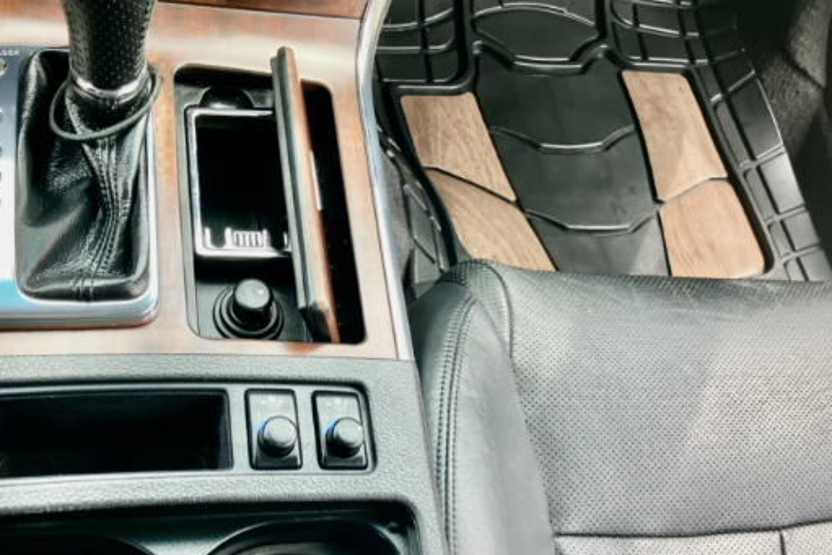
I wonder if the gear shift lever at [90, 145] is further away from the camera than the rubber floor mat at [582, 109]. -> no
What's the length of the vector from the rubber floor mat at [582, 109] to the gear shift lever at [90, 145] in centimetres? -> Close to 57.9 cm.
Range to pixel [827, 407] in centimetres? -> Depth: 77.6 cm.
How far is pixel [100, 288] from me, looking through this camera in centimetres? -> Somewhere near 65.9 cm.
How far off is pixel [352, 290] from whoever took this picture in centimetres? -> It's roughly 71.8 cm from the lens.
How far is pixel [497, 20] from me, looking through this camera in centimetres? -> 119.8 cm from the camera.
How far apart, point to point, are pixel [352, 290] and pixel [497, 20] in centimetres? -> ~55.1 cm
